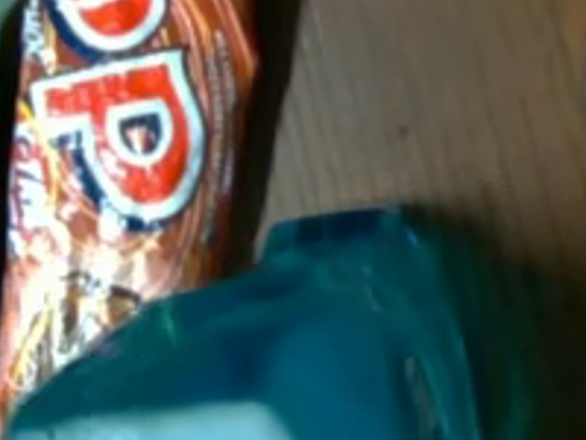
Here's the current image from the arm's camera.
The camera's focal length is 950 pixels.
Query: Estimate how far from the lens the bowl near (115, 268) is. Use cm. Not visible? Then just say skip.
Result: skip
Query: From where this photo was taken, how far away is the spot at (118, 224)? Use cm.
Result: Looks like 18.2 cm.
Query: Find a red Top chocolate bar and give the pixel. Not visible? Then just say skip.
Result: (133, 51)
